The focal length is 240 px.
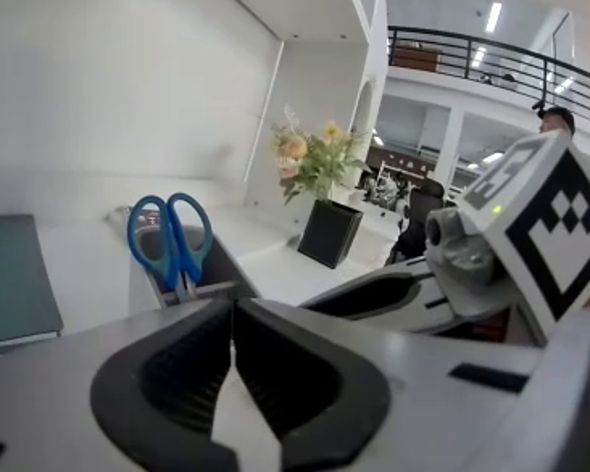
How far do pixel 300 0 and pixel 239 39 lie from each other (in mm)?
167

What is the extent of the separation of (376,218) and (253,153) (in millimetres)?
933

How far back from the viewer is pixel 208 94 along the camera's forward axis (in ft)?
1.424

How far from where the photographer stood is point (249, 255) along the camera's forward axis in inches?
16.39

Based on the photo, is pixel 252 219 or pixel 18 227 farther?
pixel 252 219

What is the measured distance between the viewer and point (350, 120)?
538 millimetres

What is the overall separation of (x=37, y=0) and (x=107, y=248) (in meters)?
0.363

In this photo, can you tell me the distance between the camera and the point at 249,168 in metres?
0.671

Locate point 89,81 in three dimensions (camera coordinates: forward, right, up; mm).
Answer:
(222, -292, 217)

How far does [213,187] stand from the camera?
21.70 inches

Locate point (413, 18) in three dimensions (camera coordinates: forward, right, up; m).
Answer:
(3.379, 2.499, 3.797)

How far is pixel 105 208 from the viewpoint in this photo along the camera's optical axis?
32.6 centimetres

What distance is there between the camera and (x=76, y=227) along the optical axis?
0.899ft

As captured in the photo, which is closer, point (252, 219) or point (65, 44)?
point (65, 44)

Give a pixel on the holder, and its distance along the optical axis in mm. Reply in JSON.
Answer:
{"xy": [208, 269], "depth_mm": 247}

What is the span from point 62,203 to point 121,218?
97 millimetres

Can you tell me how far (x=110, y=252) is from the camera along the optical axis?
0.273 metres

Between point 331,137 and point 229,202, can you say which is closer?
point 331,137
